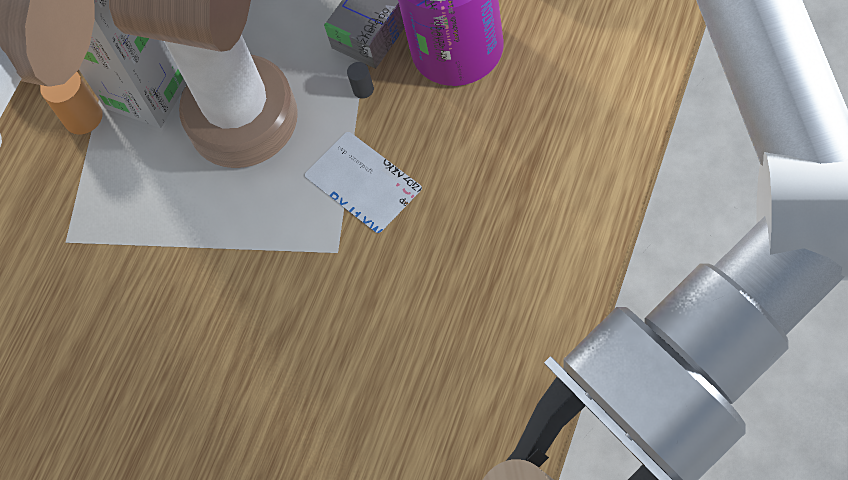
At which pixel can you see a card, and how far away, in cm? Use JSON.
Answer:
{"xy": [363, 182], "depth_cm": 106.7}

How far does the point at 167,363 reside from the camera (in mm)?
1021

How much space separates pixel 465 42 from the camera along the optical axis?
1.036 metres

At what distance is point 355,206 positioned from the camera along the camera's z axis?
105.9 centimetres

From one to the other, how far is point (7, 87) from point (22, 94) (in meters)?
0.464

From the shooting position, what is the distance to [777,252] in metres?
0.715

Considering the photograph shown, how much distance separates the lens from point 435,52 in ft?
3.441

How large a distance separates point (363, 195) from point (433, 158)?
2.56 inches

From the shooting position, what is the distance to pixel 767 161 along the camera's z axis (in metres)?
0.728

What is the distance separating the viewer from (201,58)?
0.972 m

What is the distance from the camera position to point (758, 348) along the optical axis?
710mm

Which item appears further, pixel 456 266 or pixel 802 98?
pixel 456 266

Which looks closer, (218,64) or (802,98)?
(802,98)

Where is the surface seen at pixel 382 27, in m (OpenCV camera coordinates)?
(-0.035, -0.177, 1.088)

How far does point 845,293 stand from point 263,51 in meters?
1.105

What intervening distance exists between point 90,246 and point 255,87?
0.628ft

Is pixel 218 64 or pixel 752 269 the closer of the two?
pixel 752 269

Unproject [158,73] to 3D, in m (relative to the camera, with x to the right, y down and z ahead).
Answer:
(-0.220, -0.138, 1.081)
